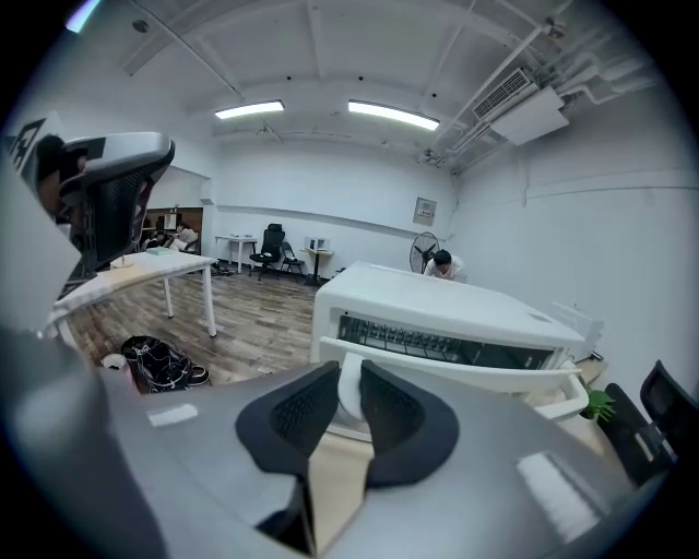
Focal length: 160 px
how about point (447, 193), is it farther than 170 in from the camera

Nope

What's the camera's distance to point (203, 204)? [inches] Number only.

126.7

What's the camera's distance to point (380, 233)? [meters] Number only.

3.496

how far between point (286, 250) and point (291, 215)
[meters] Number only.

0.796

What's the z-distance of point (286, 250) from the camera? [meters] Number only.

3.560

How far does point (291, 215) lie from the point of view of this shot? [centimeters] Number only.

344.9

